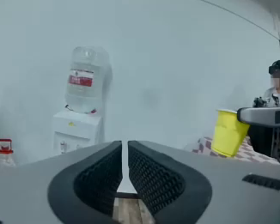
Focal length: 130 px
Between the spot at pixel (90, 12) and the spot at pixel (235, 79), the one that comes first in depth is the spot at pixel (90, 12).
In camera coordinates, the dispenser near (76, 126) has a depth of 70 centimeters.
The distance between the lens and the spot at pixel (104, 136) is 103 centimeters.
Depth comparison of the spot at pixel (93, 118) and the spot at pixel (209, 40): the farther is the spot at pixel (209, 40).
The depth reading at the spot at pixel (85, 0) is 76 centimeters.
